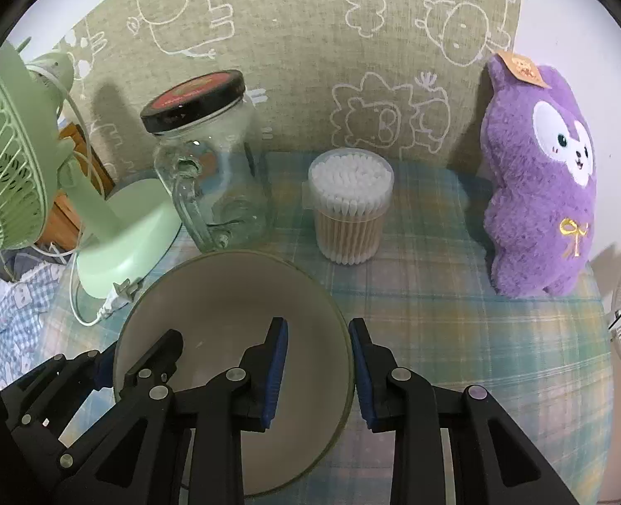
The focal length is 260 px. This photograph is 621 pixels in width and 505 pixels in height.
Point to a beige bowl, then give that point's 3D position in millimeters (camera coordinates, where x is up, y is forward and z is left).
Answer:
[219,301], at (-28, 141, 53)

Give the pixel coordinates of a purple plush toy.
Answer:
(543,185)

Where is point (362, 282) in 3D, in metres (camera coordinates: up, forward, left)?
(-0.023, 0.195, -0.041)

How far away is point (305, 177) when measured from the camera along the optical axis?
0.871 ft

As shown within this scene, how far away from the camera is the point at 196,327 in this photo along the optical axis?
13.8 cm

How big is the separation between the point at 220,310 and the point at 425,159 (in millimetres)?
258

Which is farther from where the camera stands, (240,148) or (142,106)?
(142,106)

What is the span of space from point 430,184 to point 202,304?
0.240m

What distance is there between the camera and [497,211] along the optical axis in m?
0.164

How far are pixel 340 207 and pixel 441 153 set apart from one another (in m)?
0.177

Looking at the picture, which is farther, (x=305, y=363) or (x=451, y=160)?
(x=451, y=160)

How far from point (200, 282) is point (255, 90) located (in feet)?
0.654

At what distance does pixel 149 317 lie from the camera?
0.404 feet

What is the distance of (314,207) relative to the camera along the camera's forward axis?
173 mm

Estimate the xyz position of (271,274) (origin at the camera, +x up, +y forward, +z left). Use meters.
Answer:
(-0.011, 0.132, 0.021)

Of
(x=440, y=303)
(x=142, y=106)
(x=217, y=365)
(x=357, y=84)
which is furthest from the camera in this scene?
(x=142, y=106)

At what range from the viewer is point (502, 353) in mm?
146

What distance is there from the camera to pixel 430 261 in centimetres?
20.0

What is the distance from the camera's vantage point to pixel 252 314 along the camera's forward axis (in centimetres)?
14.1
